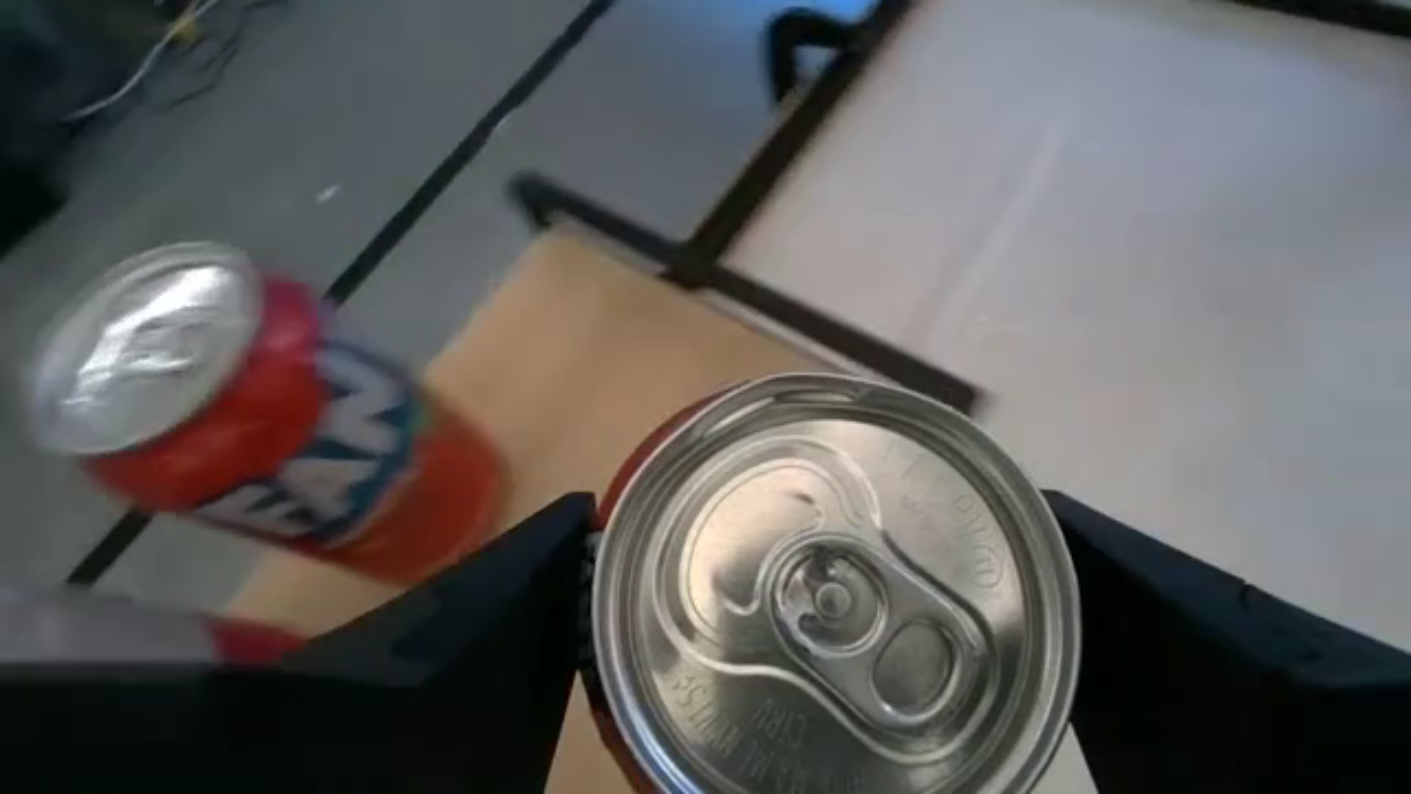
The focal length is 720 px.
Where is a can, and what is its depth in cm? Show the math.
Location: (834, 581)
Opposite edges: (594, 584), (1074, 584)
Apparent size = 1074 - 594 = 480 px
Physical size: about 5.8 cm
Depth = focal length * physical size / apparent size = 720 * 5.8 / 480 = 8.7 cm
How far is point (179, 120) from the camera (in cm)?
209.2
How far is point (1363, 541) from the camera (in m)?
0.338
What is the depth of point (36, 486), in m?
1.587
